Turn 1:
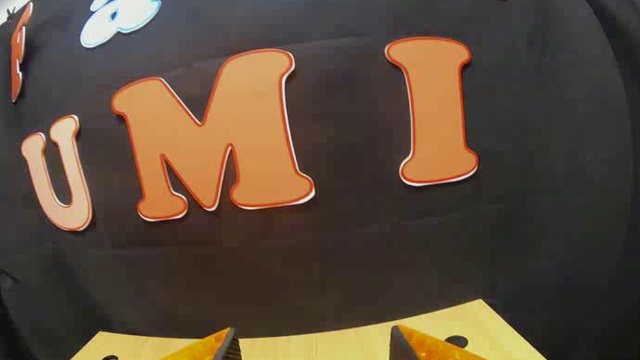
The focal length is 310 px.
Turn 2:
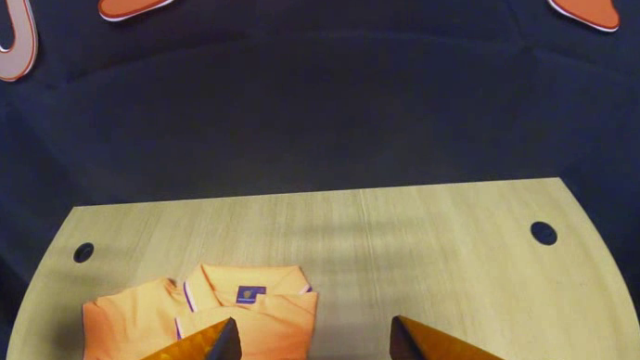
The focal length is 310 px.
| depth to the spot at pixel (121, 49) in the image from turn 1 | 0.47 meters |
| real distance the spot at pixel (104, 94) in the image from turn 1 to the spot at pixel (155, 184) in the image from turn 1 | 0.26 meters |
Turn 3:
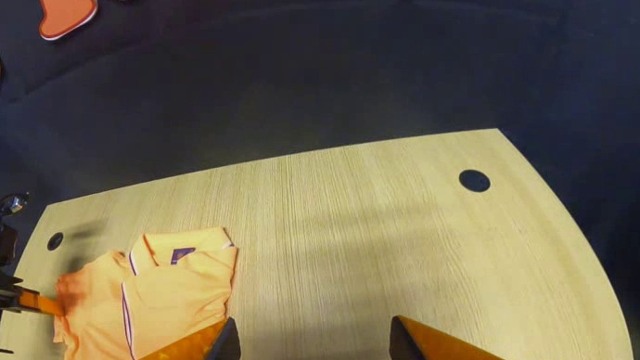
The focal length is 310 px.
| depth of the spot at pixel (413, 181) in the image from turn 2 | 0.48 meters |
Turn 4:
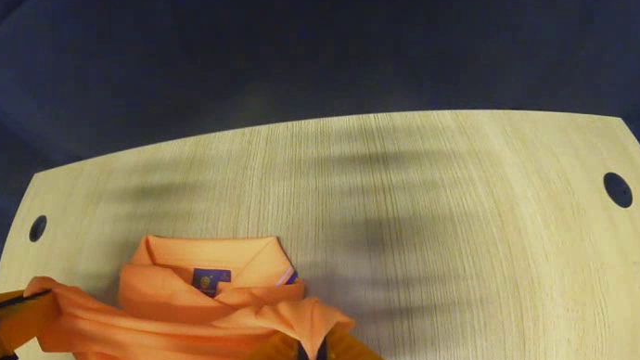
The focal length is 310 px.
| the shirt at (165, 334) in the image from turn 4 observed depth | 0.16 meters |
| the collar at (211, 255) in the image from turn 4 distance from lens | 0.26 meters |
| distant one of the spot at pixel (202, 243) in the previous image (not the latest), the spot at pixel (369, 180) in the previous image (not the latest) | the spot at pixel (369, 180) in the previous image (not the latest) |
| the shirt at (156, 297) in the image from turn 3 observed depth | 0.33 meters |
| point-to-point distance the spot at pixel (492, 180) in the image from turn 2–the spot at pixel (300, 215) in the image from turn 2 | 0.35 meters |
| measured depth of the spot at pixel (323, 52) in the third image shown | 0.37 meters |
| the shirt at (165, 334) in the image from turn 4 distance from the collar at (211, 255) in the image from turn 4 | 0.11 meters |
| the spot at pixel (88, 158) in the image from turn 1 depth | 0.50 meters |
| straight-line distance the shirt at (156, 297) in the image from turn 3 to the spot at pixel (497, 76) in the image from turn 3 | 0.64 meters |
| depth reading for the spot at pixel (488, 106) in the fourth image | 0.31 meters |
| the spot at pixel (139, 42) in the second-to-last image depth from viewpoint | 0.31 meters |
